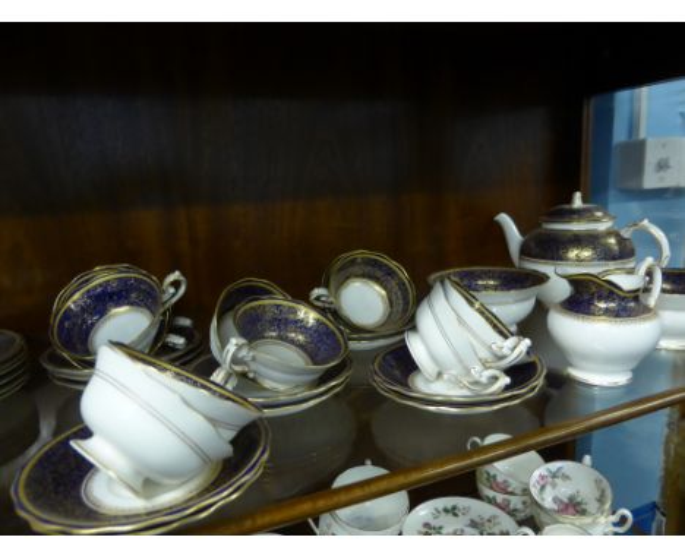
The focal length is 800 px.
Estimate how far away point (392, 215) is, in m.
0.823
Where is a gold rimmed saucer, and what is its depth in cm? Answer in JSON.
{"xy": [457, 406], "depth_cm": 56.6}
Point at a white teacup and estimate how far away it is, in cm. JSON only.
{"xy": [144, 428], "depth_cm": 46.6}
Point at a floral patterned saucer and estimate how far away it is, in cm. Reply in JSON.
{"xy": [81, 517], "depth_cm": 46.1}
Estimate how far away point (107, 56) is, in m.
0.687
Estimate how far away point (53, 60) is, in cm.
67.3
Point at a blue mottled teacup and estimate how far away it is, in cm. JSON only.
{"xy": [111, 310], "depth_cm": 65.3}
